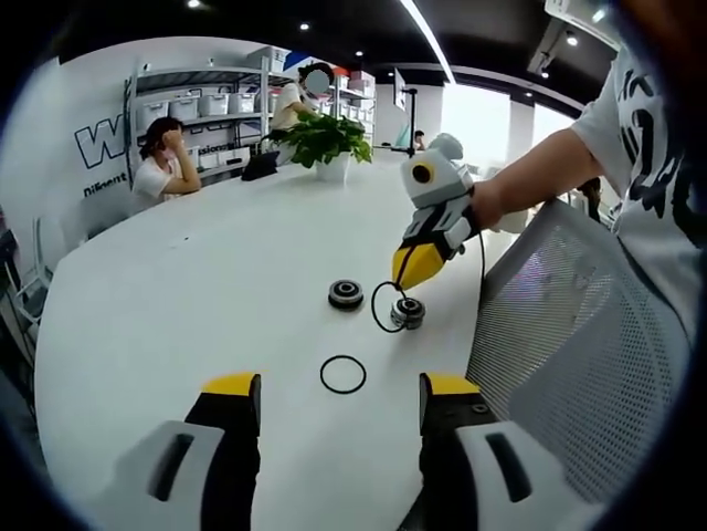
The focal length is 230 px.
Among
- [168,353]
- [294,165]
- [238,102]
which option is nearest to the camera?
[168,353]

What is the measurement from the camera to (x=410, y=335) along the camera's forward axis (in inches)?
10.02

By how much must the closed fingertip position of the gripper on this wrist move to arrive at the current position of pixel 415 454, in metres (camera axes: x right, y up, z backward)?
(0.049, -0.091, -0.027)

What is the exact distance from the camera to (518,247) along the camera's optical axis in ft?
1.00

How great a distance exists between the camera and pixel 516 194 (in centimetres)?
26.5

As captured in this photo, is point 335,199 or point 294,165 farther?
point 294,165

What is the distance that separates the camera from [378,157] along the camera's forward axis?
1820mm

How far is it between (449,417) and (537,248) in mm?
323

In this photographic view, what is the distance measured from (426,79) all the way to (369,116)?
1.88 meters

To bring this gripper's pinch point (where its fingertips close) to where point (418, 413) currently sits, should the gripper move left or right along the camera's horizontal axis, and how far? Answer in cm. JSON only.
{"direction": "right", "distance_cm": 5.7}

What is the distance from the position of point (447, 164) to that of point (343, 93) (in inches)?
164.53

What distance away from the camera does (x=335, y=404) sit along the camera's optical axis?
0.18 meters

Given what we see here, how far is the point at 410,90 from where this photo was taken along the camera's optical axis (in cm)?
162.9

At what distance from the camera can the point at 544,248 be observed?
9.84 inches

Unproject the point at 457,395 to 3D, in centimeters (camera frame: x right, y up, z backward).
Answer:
(4.7, -5.4, -8.4)

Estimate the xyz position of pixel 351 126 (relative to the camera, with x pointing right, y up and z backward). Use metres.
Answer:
(0.004, 0.570, -0.806)

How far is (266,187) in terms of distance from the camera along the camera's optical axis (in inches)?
33.53

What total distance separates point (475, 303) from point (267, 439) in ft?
1.01

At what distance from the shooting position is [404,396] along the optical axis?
19.1 cm

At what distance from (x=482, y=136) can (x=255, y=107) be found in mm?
4536

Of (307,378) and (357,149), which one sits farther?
(357,149)

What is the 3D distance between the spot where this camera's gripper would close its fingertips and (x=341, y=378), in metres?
0.10

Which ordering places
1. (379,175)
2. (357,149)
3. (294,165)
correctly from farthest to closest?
(294,165) > (379,175) > (357,149)

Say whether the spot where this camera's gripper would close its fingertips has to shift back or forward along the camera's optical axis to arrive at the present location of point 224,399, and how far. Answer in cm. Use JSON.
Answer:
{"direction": "back", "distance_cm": 4.0}

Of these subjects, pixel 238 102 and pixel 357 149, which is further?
pixel 238 102

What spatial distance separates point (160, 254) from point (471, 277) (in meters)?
0.62

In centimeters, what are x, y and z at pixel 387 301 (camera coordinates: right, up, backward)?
(4.7, -4.0, -30.3)
